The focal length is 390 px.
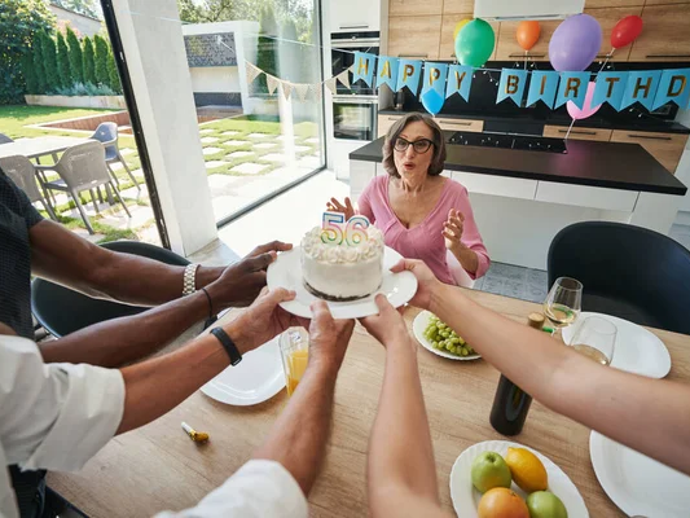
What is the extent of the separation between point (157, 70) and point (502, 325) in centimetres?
323

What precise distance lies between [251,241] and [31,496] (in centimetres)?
328

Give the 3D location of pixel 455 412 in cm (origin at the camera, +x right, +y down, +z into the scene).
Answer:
(28, 39, 97)

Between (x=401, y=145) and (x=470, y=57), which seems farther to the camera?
(x=470, y=57)

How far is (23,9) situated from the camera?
233 cm

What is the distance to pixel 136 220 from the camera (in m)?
3.51

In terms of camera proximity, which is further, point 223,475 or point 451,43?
point 451,43

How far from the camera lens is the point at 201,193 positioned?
3.67 meters

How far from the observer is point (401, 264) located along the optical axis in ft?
3.84

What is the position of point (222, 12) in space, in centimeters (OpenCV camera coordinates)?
(-121, -242, 377)

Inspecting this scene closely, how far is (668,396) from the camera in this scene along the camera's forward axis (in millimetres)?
610

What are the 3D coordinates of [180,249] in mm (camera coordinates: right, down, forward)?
(-1521, -90, 3552)

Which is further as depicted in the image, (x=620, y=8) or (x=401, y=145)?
(x=620, y=8)

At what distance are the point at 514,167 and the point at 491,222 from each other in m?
0.79

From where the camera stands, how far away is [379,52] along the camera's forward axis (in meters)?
5.02

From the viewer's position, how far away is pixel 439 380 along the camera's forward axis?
1.07 m

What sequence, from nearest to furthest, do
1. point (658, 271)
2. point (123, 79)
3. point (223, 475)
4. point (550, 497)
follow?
point (550, 497), point (223, 475), point (658, 271), point (123, 79)

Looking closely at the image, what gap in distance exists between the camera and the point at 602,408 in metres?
0.67

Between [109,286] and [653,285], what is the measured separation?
7.18 feet

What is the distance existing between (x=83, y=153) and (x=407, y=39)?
152 inches

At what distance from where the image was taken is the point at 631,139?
4.04 metres

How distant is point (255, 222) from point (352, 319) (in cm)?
378

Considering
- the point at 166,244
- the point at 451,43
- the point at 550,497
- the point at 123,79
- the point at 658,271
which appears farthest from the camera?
the point at 451,43
